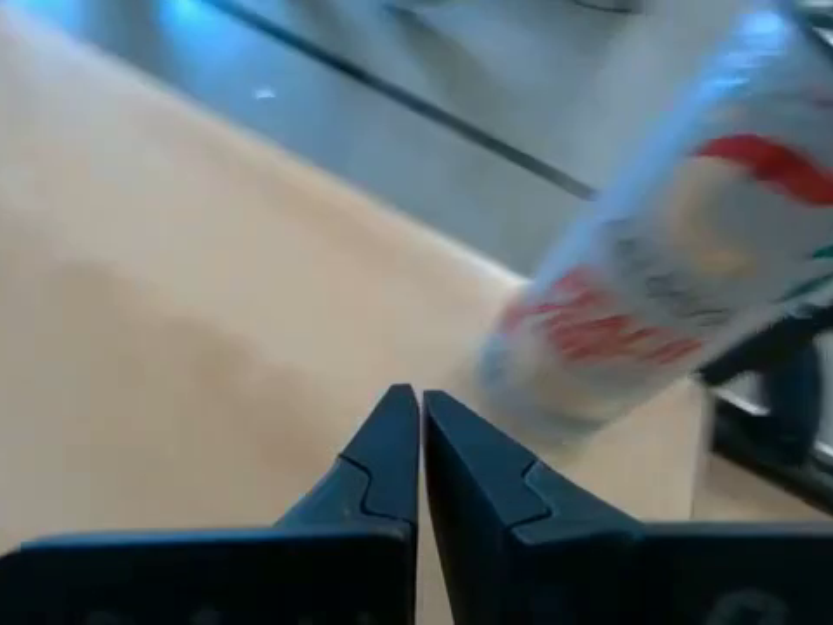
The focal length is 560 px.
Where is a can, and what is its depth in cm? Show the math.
Location: (762, 197)
Edge pixels: (641, 157), (808, 293)
Size in the image = √((808 − 641)² + (293 − 157)²) = 215 px
Actual size ≈ 4.9 cm
Depth = focal length × actual size ÷ size in the image = 560 × 4.9 ÷ 215 = 12.8 cm
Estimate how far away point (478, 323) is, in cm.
24.3
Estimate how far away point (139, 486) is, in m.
0.179
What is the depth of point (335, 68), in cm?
175.4
